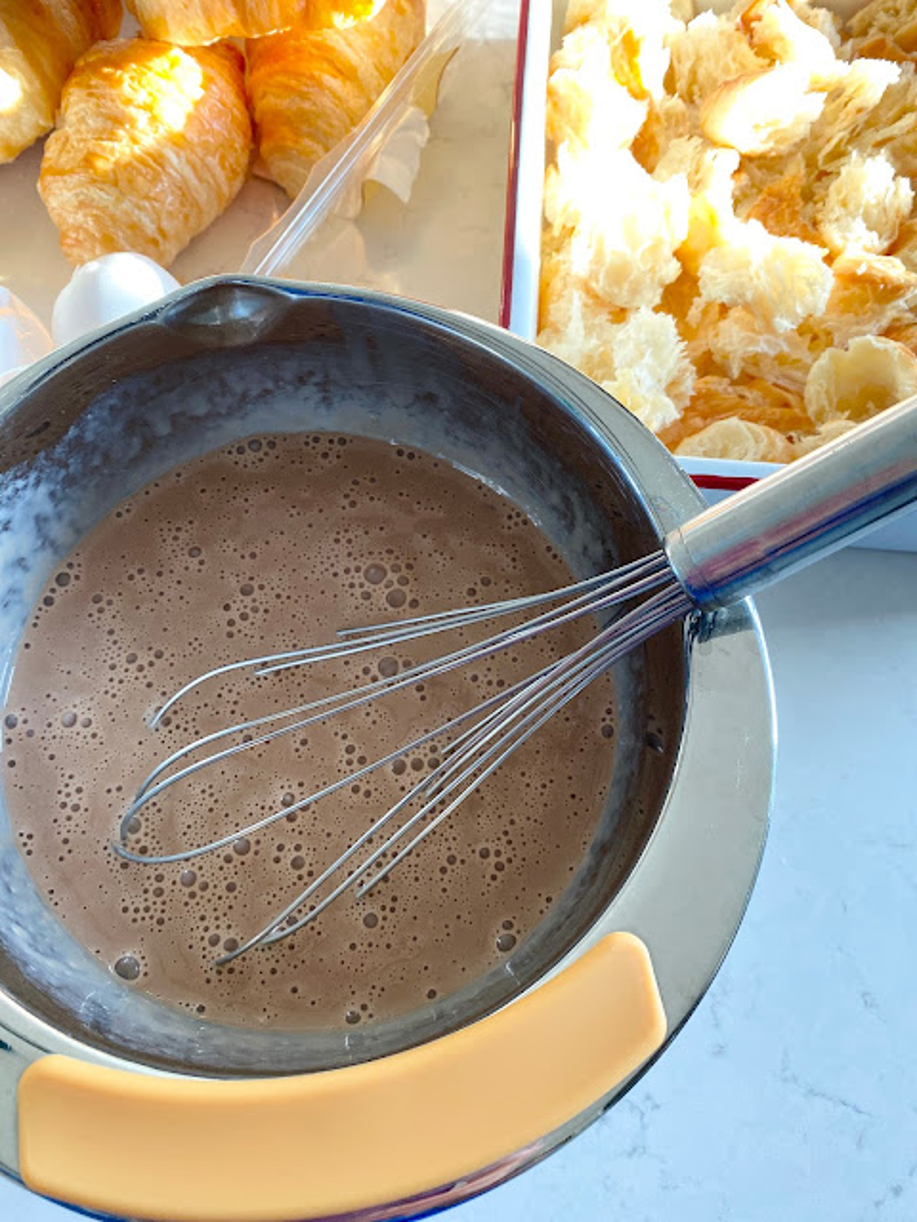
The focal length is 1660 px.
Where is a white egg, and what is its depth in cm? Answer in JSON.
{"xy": [107, 293], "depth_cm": 55.5}
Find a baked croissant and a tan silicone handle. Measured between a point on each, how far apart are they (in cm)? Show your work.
Baked croissant: at (146, 147), depth: about 58.5 cm
Tan silicone handle: at (341, 1112), depth: about 37.1 cm
Gap in the image plane: about 28.7 cm
Depth gap = 58.5 - 37.1 = 21.4 cm
Total distance = sqrt(gap in the image plane^2 + depth gap^2) = sqrt(28.7^2 + 21.4^2) = 35.8 cm
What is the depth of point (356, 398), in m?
0.505
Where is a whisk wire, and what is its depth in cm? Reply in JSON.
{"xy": [453, 753], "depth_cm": 46.8}
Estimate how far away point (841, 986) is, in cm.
52.3
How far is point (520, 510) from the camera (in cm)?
50.1
